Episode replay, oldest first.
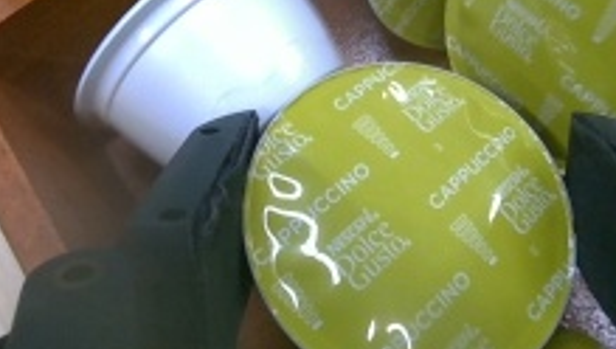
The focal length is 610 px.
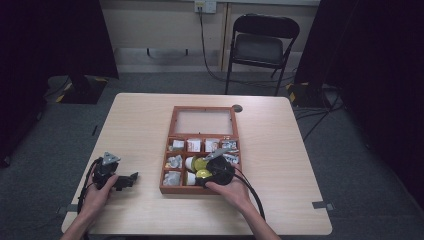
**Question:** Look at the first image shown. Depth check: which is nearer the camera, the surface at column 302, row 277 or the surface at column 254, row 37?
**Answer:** surface at column 302, row 277

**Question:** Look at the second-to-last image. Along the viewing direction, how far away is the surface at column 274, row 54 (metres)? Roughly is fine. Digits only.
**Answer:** 0.11

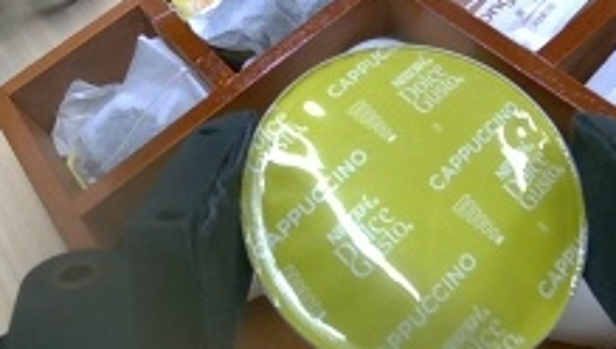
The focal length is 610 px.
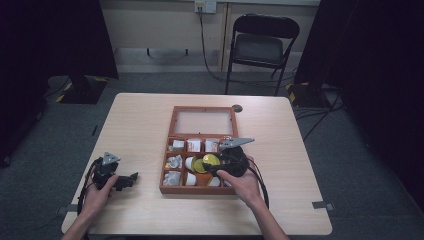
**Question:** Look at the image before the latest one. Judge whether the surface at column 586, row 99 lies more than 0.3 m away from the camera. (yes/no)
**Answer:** no

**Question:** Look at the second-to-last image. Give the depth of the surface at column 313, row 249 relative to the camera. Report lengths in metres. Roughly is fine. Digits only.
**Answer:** 0.08

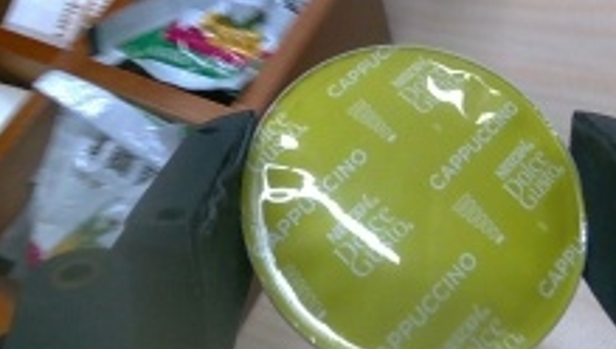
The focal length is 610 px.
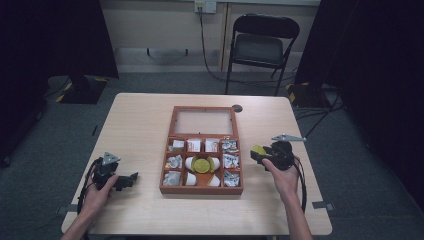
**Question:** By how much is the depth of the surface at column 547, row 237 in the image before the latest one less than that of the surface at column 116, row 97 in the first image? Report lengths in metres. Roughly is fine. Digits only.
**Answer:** 0.03

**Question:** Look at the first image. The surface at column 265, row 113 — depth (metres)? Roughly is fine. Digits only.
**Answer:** 0.11

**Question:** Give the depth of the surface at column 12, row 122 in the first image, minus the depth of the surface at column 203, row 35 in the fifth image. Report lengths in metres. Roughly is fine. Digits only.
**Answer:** -0.07

